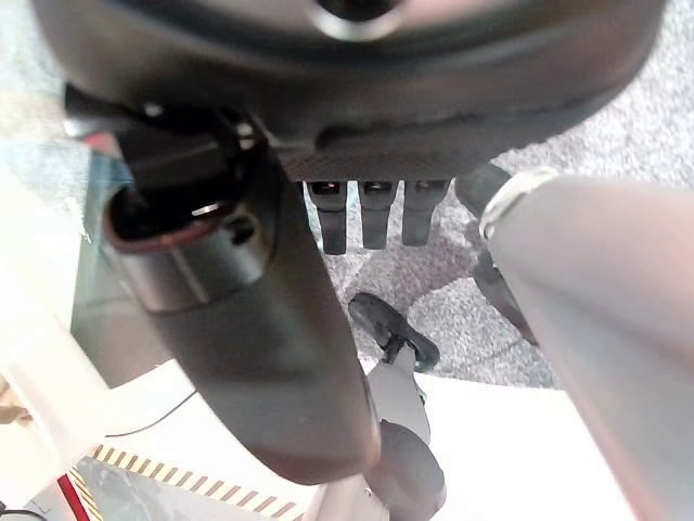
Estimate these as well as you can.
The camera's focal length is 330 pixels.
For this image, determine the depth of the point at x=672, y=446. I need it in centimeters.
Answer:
approx. 11.3 cm
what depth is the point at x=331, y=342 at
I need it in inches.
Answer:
approx. 3.1 in
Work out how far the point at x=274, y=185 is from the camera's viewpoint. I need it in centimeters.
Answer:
approx. 6.4 cm
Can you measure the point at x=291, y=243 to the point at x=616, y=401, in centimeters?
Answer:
approx. 15.5 cm
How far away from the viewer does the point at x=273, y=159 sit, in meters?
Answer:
approx. 0.065 m
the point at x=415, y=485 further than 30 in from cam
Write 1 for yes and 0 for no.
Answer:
0
